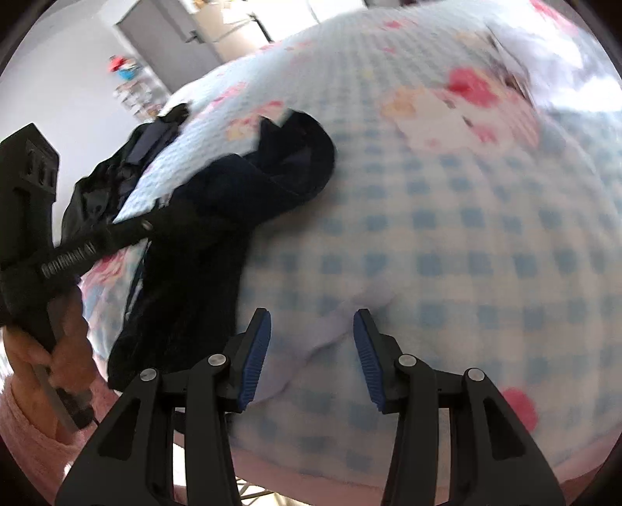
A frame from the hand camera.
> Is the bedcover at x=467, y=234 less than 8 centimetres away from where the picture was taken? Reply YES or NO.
NO.
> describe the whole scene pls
A black gripper with blue-padded fingertips is pointed at a bed with blue and white checked bedding that has pink and red cartoon-style prints. Dark clothing lies on the left side of the bed, and a hand holds a black handle at the left edge. A grey door and a pale wall are in the background.
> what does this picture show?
A wrist-style view of a two-fingered black gripper over a checked bed with dark clothes on it, and a hand gripping a black handle on the left.
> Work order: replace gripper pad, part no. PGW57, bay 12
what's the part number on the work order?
The part number is PGW57.
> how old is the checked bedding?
Can't tell its age from a photo.
